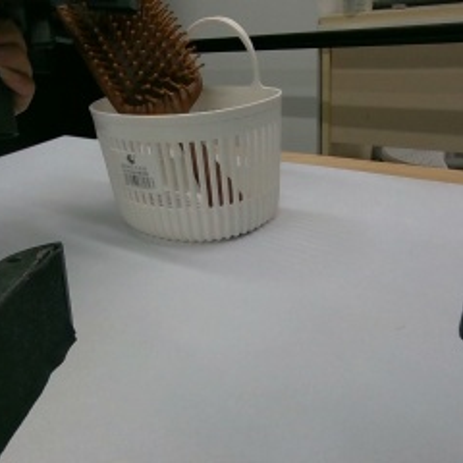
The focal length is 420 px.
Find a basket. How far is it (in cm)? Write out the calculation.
Pixel: (191, 163)
Edge pixels: (104, 159), (281, 110)
Span in the image = sqrt((281 - 104)^2 + (159 - 110)^2) = 184 px
Actual span ≈ 14.1 cm
Distance = focal length * actual span / span in the image = 420 * 14.1 / 184 = 32.2 cm
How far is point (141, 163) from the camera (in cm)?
29.9
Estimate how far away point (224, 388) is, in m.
0.20
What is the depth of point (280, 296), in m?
0.26
